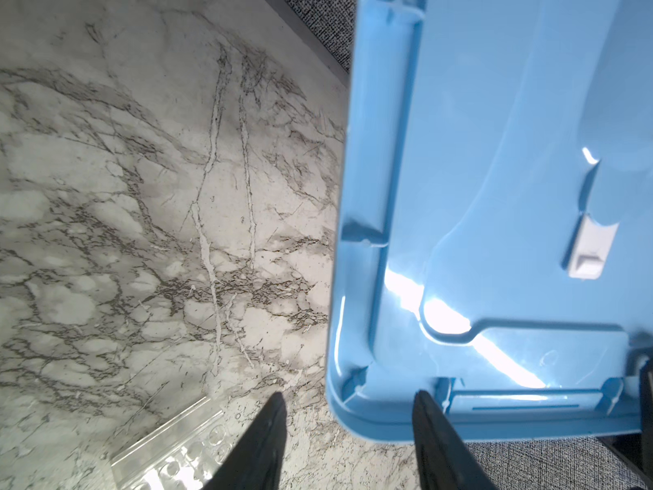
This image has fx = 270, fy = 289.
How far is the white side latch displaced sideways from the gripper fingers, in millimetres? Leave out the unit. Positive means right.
+106
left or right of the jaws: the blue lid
right
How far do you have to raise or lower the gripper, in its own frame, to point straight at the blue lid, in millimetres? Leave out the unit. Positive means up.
+31
